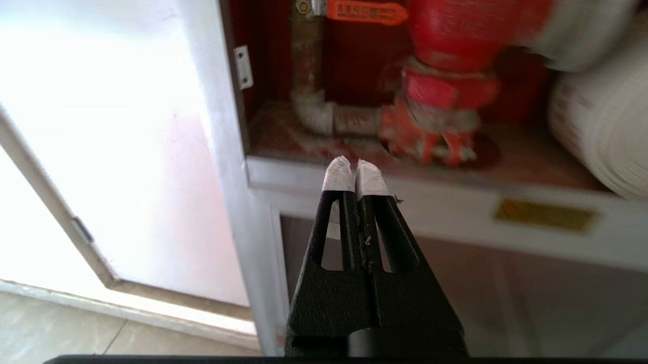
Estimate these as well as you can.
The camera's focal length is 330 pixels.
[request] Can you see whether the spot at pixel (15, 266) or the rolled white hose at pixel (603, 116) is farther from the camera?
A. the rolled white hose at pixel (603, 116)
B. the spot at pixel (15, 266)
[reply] B.
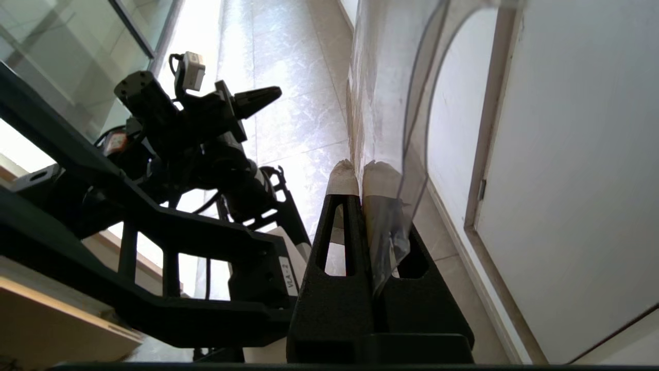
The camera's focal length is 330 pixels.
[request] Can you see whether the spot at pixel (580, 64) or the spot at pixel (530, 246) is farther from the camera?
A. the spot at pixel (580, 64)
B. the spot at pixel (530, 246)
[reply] B.
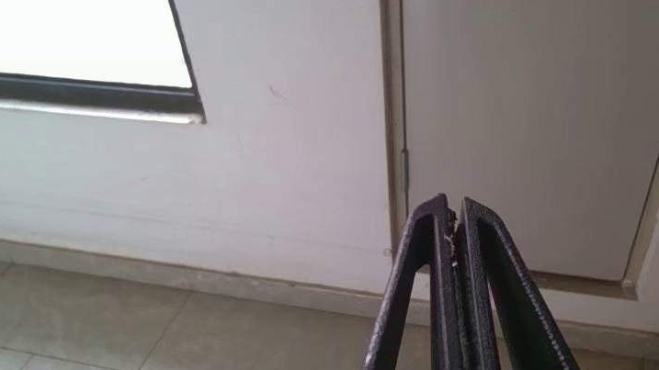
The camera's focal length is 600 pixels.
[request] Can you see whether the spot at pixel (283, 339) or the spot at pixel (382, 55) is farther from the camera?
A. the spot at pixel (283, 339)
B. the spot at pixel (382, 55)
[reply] A.
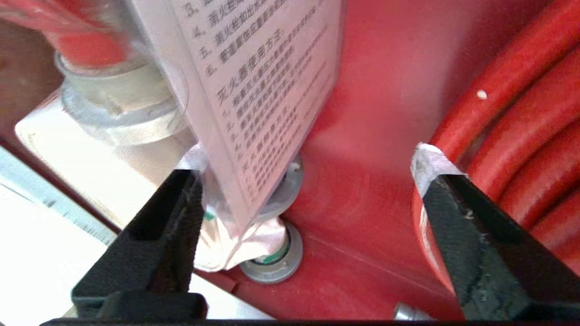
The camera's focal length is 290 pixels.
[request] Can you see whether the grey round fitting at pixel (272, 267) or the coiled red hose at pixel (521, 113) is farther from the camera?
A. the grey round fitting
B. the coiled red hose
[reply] A.
